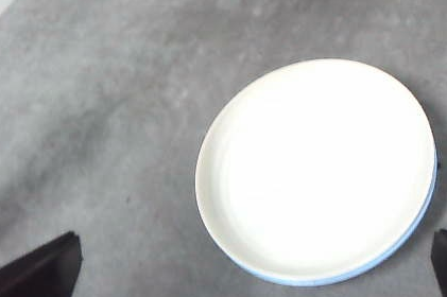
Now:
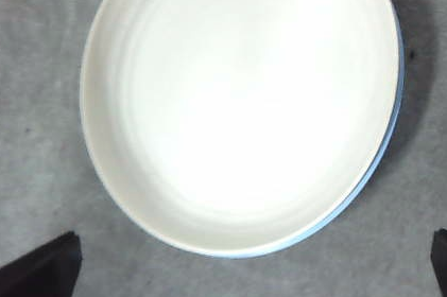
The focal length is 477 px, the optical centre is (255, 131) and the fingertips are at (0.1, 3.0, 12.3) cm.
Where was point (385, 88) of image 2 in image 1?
[422, 179]
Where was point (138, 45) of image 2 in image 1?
[238, 142]
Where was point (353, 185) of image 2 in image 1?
[394, 240]
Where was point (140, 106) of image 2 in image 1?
[233, 183]
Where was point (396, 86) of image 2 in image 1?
[431, 175]
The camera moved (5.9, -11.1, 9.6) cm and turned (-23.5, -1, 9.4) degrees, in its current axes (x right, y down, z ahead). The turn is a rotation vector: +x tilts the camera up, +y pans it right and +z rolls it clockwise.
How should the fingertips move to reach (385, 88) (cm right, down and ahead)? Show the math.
Same point in image 1: (422, 179)
Lens distortion: small
Corrected for the turn = (422, 179) rotated by (23.5, 1, -9.4) degrees = (430, -53)
Disparity in y = -53 - 88 = -141 px
Pixels from centre = -53 - 131 = -184 px
Depth = (focal length * move down - pixels from centre * move ahead) / disparity = (477 * (-11.1) - (-184) * 9.6) / (-141) = (-5294.7 - (-1766.4)) / (-141) = -3528.3 / (-141) = 25.0 cm
Right of the camera = (x - centre x) * depth / focal length = (385 - 255) * 25.0 / 477 = 6.8 cm
Down from the camera = (y - centre y) * depth / focal length = (88 - 131) * 25.0 / 477 = -2.3 cm
Offset = (right, down, depth) - fingertips = (6.8, -2.3, 25.0) - (0.1, 3.0, 12.3) = (6.7, -5.3, 12.7) cm
Would the fingertips close on that exact spot? no
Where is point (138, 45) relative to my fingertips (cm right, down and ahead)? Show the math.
Same point in image 1: (238, 142)
Lens distortion: small
Corrected for the turn = (238, 142) rotated by (23.5, 1, -9.4) degrees = (231, -60)
Disparity in y = -60 - 45 = -105 px
Pixels from centre = -60 - 131 = -191 px
Depth = (focal length * move down - pixels from centre * move ahead) / disparity = (477 * (-11.1) - (-191) * 9.6) / (-105) = (-5294.7 - (-1833.6)) / (-105) = -3461.1 / (-105) = 33.0 cm
Right of the camera = (x - centre x) * depth / focal length = (138 - 255) * 33.0 / 477 = -8.1 cm
Down from the camera = (y - centre y) * depth / focal length = (45 - 131) * 33.0 / 477 = -5.9 cm
Offset = (right, down, depth) - fingertips = (-8.1, -5.9, 33.0) - (0.1, 3.0, 12.3) = (-8.2, -8.9, 20.7) cm
Would the fingertips close on that exact spot? no
